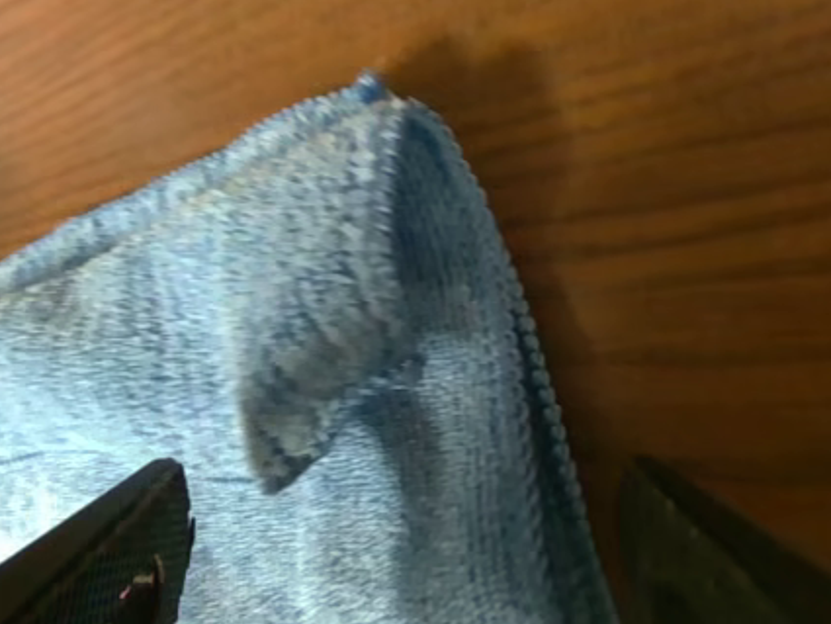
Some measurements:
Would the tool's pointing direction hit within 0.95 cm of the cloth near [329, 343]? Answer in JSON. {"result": false}
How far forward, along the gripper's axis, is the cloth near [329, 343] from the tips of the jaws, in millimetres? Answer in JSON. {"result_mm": 19}
